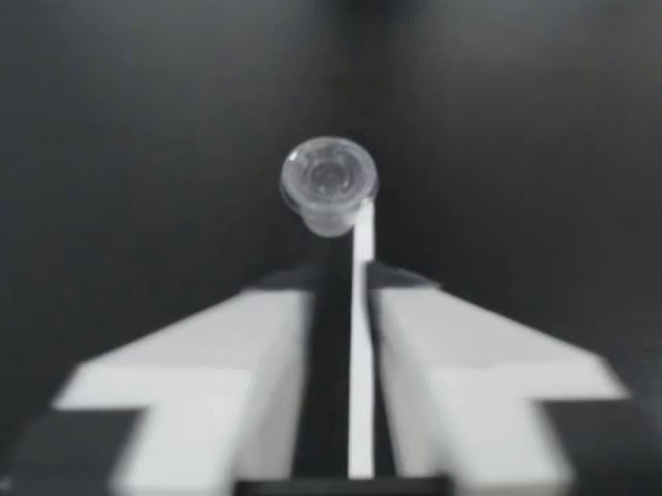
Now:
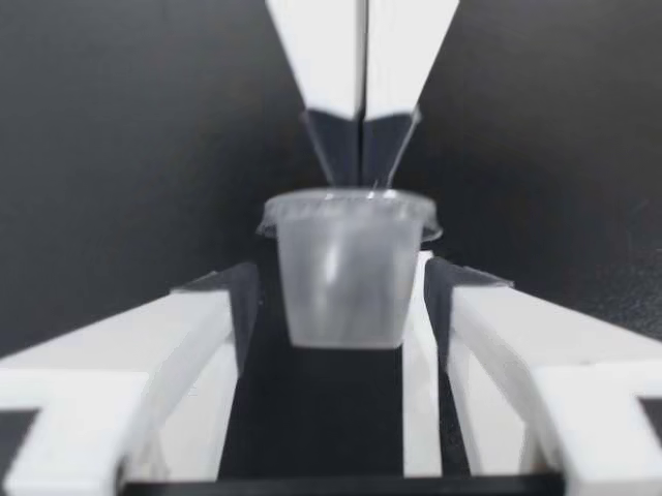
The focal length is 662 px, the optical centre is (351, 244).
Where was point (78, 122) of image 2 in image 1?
[181, 129]
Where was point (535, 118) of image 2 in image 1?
[431, 134]
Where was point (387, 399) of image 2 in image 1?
[345, 263]
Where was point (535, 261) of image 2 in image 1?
[426, 203]
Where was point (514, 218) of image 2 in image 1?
[416, 182]
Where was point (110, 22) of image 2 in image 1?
[197, 77]
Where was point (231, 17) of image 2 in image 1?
[266, 77]
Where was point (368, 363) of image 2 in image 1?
[337, 247]
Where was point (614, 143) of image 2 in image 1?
[473, 148]
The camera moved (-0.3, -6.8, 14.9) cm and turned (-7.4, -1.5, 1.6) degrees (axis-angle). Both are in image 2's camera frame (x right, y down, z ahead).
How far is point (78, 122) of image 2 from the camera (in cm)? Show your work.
Same point in image 1: (181, 129)
Lens distortion: small
Corrected for the turn = (181, 129) rotated by (7.4, 1.5, -1.6) degrees = (190, 44)
Parallax in x = 190 - 78 = 112 px
Pixels from centre = 190 - 351 = -161 px
Depth = (focal length * move right - pixels from centre * move ahead) / parallax = (662 * (-0.3) - (-161) * 14.9) / 112 = (-198.6 - (-2398.9)) / 112 = 2200.3 / 112 = 19.6 cm
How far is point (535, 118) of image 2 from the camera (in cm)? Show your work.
Same point in image 1: (431, 134)
Lens distortion: small
Corrected for the turn = (431, 134) rotated by (7.4, 1.5, -1.6) degrees = (447, 41)
Parallax in x = 447 - 535 = -88 px
Pixels from centre = 447 - 351 = 96 px
Depth = (focal length * move right - pixels from centre * move ahead) / parallax = (662 * (-0.3) - 96 * 14.9) / (-88) = (-198.6 - 1430.4) / (-88) = -1629 / (-88) = 18.5 cm
